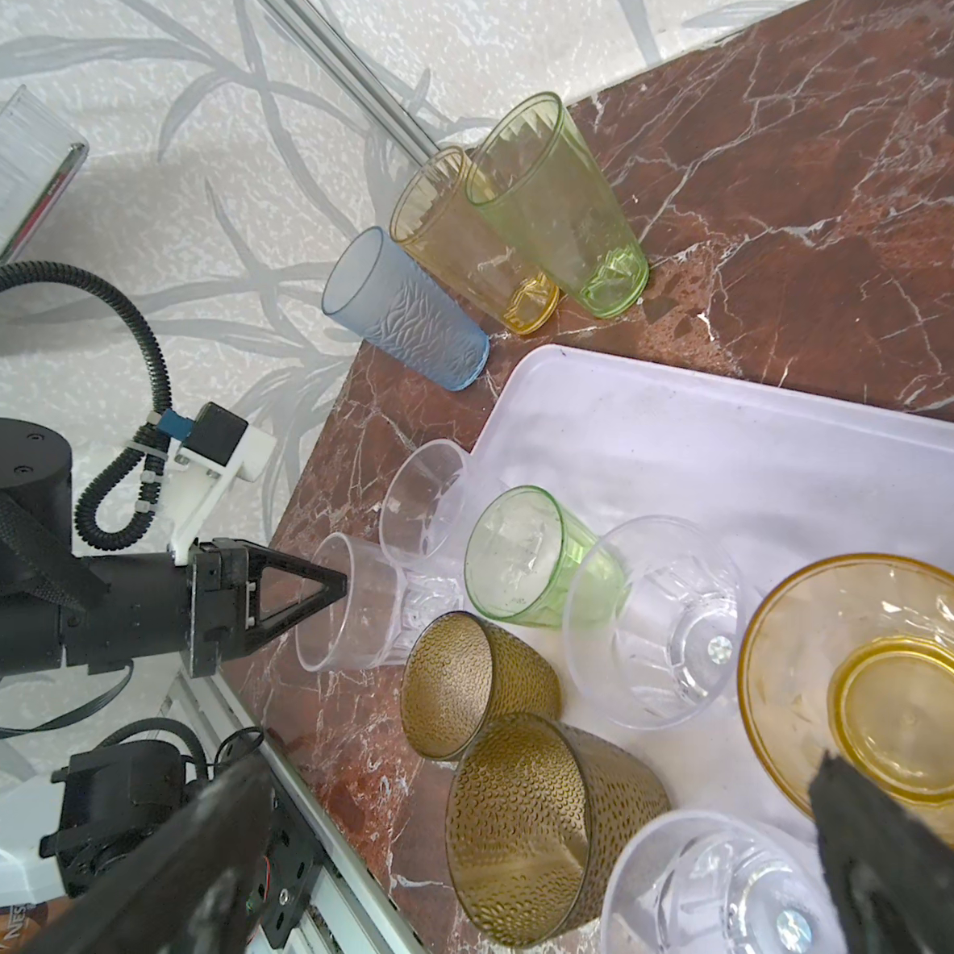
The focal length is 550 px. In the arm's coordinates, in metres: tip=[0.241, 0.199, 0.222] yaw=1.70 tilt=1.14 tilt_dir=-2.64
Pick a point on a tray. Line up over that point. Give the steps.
Tray: pixel (800, 475)
Where the gripper would land: (842, 813)
Error right in the picture ≈ 0.020 m (as if seen from straight overhead; perspective puts the point's pixel left of the landing spot)
Error up in the picture ≈ 0.151 m
Picture right, in the arm's axes = (cos(yaw), sin(yaw)) = (cos(1.70), sin(1.70)) = (-0.129, 0.992)
Picture up, in the arm's axes = (-sin(yaw), cos(yaw)) = (-0.992, -0.129)
Move = error right · picture right + error up · picture up = 0.020 · (-0.129, 0.992) + 0.151 · (-0.992, -0.129) = (-0.152, 0.000) m
Target = tip + move = (0.241, 0.199) + (-0.152, 0.000) = (0.089, 0.199) m
Distance to move = √((-0.152)² + 0.000²) = 0.152 m
Lined up to begin with (within 0.02 m)? 0.152 ≥ 0.02, so no
